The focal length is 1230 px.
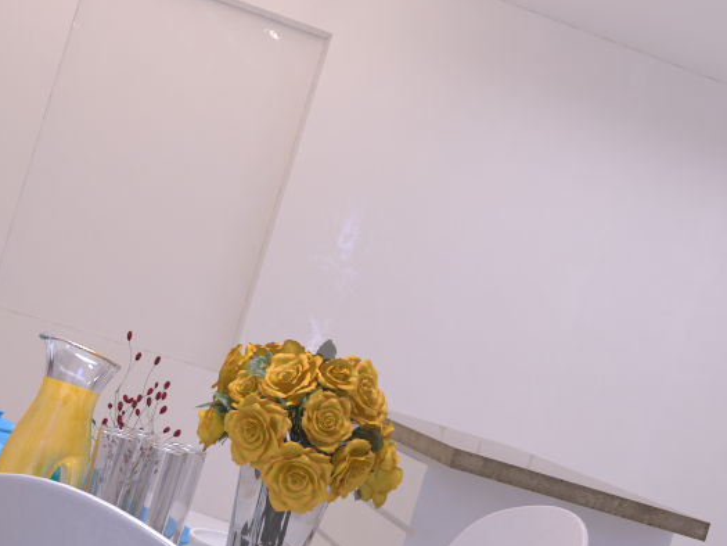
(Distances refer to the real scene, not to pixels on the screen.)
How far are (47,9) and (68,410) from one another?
15.8 feet

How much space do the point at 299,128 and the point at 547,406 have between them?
6.38 ft

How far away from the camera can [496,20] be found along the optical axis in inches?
253

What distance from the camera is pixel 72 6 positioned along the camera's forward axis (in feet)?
19.1

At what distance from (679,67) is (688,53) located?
255mm

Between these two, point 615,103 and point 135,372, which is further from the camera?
point 615,103

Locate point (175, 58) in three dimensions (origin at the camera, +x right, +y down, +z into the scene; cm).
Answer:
(-94, -106, 610)

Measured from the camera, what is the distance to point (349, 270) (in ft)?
20.4

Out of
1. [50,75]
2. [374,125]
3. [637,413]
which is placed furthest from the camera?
[637,413]

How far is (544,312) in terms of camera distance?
6.52 m

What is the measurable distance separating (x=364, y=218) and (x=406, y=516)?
136 inches

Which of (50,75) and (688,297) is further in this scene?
(688,297)

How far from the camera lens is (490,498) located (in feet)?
9.54

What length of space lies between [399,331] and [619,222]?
132cm

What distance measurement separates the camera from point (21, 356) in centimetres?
578

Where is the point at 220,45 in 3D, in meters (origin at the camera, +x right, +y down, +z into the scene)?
(-0.72, -1.14, 6.17)

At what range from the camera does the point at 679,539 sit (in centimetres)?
677

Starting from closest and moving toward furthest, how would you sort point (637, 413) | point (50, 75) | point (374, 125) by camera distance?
point (50, 75) < point (374, 125) < point (637, 413)

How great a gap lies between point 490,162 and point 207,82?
151cm

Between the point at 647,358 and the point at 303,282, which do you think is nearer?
the point at 303,282

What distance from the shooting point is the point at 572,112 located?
6.55 m

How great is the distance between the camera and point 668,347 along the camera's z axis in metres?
6.72

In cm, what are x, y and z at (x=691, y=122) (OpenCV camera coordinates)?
(172, -79, 674)
